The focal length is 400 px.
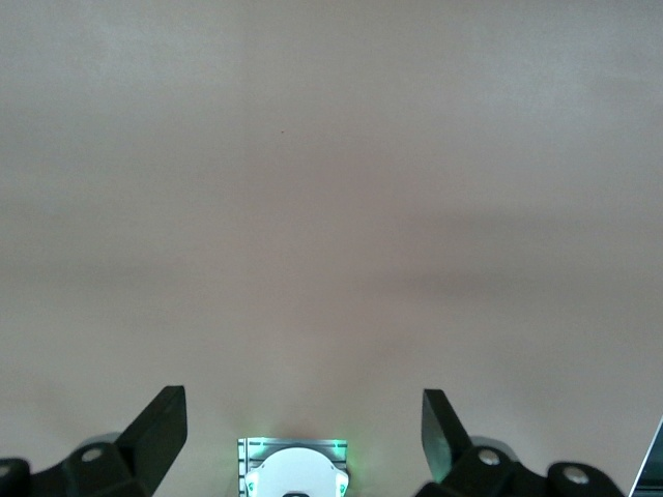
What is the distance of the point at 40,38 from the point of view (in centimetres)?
49.7

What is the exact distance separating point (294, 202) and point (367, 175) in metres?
0.110

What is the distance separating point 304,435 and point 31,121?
64.0 cm

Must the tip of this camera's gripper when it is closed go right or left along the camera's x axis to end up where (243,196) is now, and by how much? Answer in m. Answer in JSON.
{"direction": "left", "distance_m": 0.118}

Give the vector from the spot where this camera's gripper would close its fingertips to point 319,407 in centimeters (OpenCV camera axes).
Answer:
(-1.5, 21.5, 53.3)

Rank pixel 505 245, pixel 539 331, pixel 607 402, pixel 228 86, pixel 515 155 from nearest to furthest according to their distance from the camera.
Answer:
pixel 228 86 → pixel 515 155 → pixel 505 245 → pixel 539 331 → pixel 607 402

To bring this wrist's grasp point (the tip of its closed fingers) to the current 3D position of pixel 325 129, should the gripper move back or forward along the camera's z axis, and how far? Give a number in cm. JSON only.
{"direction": "forward", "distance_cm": 38.2}

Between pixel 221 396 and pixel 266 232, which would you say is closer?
pixel 266 232

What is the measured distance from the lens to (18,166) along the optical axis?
54.6 centimetres

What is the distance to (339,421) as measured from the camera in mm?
709

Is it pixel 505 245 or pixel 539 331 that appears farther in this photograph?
pixel 539 331

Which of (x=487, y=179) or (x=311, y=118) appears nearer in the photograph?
(x=311, y=118)

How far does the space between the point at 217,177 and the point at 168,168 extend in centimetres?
6.8

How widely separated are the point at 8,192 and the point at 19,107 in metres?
0.120

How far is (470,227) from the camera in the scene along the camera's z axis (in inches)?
23.56

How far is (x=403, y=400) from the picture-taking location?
27.49 inches

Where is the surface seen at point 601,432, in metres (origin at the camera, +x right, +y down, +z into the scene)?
(0.497, 0.339, 0.738)

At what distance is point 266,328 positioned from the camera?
642 mm

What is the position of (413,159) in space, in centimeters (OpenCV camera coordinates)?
(11.2, -12.7, 56.3)

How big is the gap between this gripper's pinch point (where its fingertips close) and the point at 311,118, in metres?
0.445

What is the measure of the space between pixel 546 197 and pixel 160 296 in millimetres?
602

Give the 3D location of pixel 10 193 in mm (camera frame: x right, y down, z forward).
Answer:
(-454, -80, 558)

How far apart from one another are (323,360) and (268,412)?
14.2cm

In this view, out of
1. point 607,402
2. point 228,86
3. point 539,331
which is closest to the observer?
point 228,86

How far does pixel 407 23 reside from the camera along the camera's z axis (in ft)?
1.660

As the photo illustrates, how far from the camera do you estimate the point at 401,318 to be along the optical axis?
64.5 centimetres

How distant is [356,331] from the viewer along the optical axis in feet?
2.132
